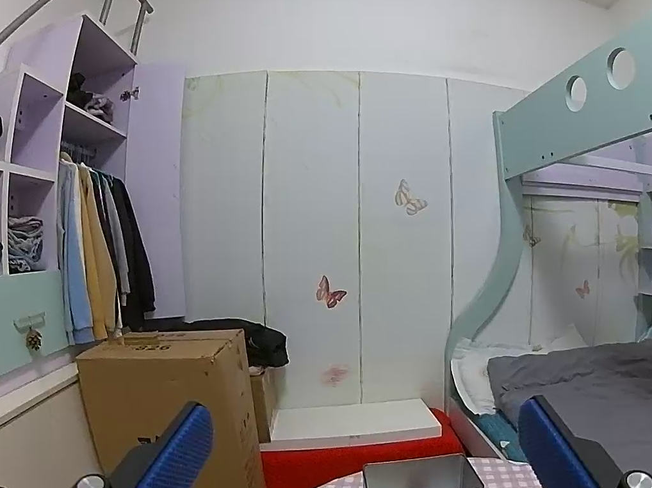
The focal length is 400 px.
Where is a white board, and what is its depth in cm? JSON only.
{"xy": [403, 111], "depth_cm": 158.4}
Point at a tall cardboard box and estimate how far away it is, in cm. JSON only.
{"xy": [137, 382], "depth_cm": 86.1}
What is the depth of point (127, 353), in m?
0.90
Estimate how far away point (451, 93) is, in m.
1.60
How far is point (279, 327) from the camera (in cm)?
161.1
